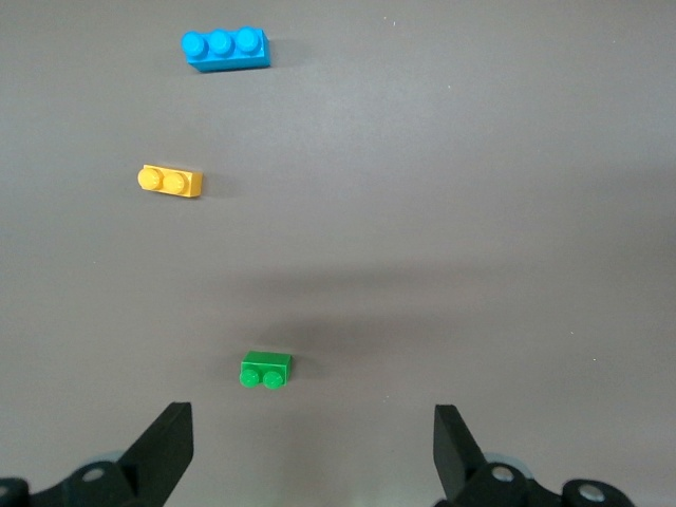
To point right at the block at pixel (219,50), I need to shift thirteen centimetres to the left and twenty-seven centimetres up.
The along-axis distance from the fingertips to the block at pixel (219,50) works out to thirty-three centimetres.
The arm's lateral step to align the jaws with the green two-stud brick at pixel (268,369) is nine centimetres to the left.
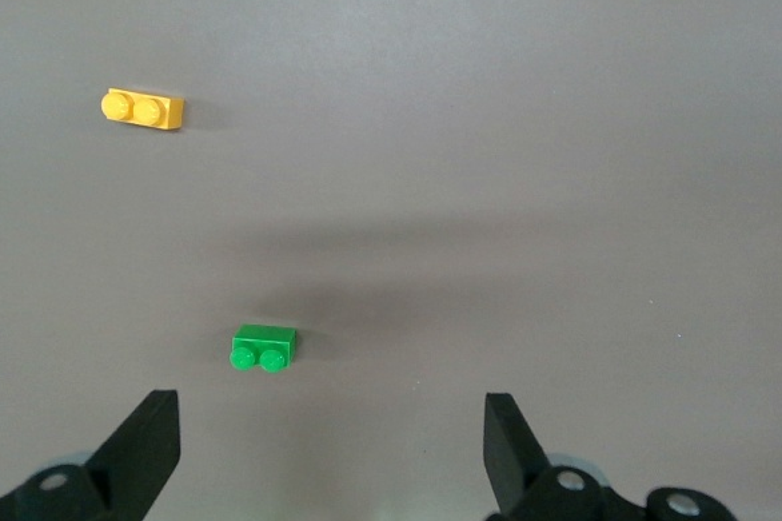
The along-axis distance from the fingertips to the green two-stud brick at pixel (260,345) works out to thirty-eight centimetres.
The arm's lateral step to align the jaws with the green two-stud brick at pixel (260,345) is ten centimetres to the left.
